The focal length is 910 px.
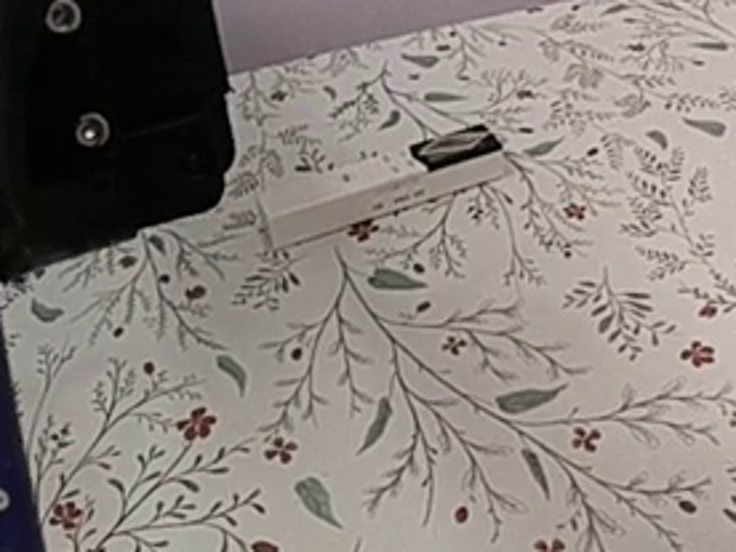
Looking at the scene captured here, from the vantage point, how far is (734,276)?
47.3 centimetres

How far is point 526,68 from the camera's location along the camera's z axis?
0.67m

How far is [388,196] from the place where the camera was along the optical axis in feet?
1.76

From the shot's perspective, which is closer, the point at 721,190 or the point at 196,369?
the point at 196,369

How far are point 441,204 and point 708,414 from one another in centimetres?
21.1

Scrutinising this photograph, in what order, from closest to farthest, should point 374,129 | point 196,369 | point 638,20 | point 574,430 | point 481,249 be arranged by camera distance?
point 574,430 < point 196,369 < point 481,249 < point 374,129 < point 638,20

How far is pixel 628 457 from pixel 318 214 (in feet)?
0.76

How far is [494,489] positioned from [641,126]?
30.3 centimetres

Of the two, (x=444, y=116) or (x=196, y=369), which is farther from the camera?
(x=444, y=116)

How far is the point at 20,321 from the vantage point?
1.640 ft

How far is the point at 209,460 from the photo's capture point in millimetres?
415

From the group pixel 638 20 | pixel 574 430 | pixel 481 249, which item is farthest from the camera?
pixel 638 20

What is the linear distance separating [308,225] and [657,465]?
24.9 centimetres

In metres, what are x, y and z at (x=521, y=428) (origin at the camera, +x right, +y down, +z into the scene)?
(0.072, 0.070, 0.414)

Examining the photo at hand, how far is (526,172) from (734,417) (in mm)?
218

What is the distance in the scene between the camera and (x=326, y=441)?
417 mm

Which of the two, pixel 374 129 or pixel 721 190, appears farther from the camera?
pixel 374 129

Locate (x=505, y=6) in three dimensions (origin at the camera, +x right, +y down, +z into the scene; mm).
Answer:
(131, -242, 804)

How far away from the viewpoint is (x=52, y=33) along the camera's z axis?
14.1 centimetres

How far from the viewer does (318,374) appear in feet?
1.48

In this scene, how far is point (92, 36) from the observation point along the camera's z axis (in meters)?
0.15

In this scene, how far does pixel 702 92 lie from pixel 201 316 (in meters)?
0.38

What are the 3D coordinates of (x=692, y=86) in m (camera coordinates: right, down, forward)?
(0.237, -0.131, 0.623)
